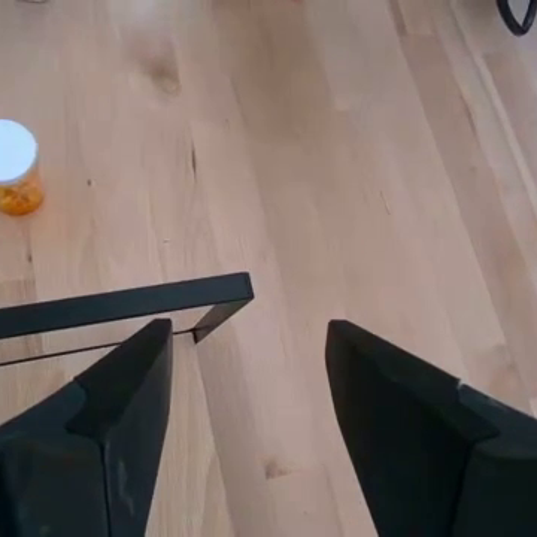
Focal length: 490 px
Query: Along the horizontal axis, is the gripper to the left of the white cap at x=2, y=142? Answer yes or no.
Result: No.
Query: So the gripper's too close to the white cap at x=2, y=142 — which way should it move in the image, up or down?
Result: Down.
